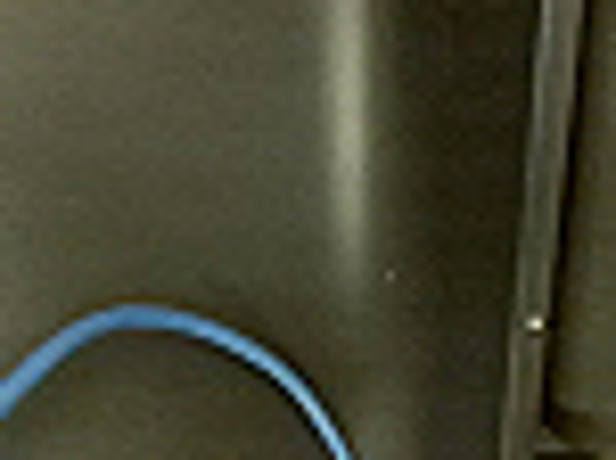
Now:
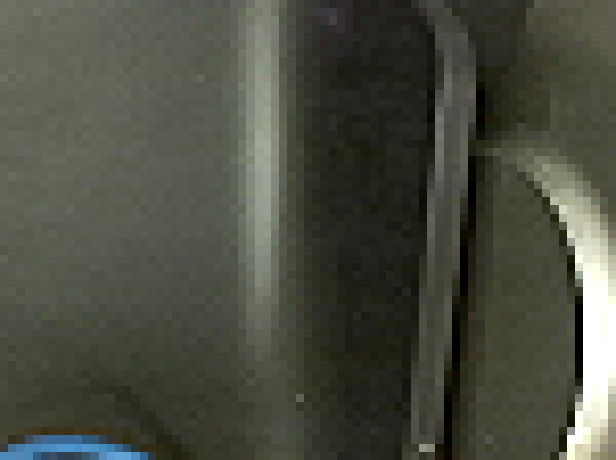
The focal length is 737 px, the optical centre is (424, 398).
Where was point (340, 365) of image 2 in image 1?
[438, 232]
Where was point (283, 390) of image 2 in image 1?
[375, 263]
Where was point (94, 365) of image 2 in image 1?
[174, 232]
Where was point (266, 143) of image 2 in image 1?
out of view
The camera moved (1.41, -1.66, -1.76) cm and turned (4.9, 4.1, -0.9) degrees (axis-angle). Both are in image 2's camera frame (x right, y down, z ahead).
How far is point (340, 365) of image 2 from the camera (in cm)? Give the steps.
Match in image 1: (438, 232)
Lens distortion: small
With the camera's turn undone = (438, 232) rotated by (-4.9, -4.1, 0.9) degrees = (387, 297)
Disparity in y = 297 - 365 = -68 px
Pixels from centre = 297 - 398 = -101 px
Depth = (focal length * move down - pixels from centre * move ahead) / disparity = (737 * (-1.66) - (-101) * (-1.76)) / (-68) = (-1223.42 - 177.76) / (-68) = -1401.18 / (-68) = 20.6 cm
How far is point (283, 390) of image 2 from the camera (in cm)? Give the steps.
Match in image 1: (375, 263)
Lens distortion: small
With the camera's turn undone = (375, 263) rotated by (-4.9, -4.1, 0.9) degrees = (324, 325)
Disparity in y = 325 - 390 = -65 px
Pixels from centre = 325 - 398 = -73 px
Depth = (focal length * move down - pixels from centre * move ahead) / disparity = (737 * (-1.66) - (-73) * (-1.76)) / (-65) = (-1223.42 - 128.48) / (-65) = -1351.9 / (-65) = 20.8 cm
